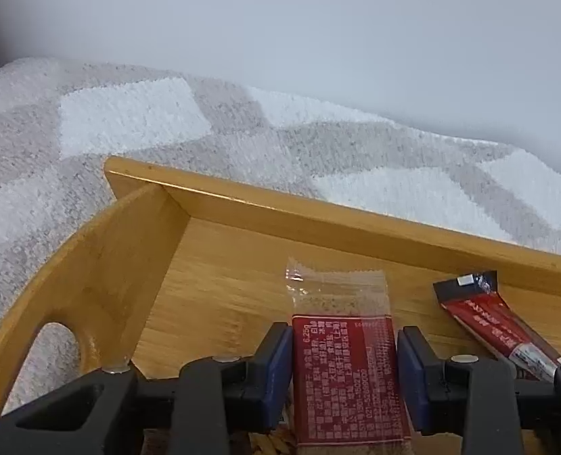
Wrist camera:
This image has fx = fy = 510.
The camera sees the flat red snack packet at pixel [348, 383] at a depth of 144 millimeters.
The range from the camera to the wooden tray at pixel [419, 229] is 215 millimeters.
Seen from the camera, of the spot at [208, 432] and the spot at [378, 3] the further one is the spot at [378, 3].
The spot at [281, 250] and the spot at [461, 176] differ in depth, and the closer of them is the spot at [281, 250].
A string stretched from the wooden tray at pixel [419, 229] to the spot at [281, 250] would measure 61 millimeters.
